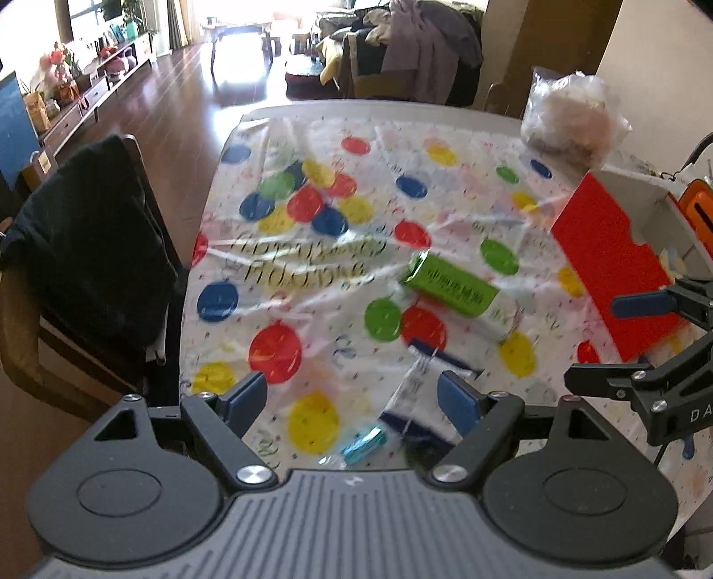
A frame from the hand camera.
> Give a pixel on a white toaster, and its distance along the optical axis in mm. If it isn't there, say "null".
null
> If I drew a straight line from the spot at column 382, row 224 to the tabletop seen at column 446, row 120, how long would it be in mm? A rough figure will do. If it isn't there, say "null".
331
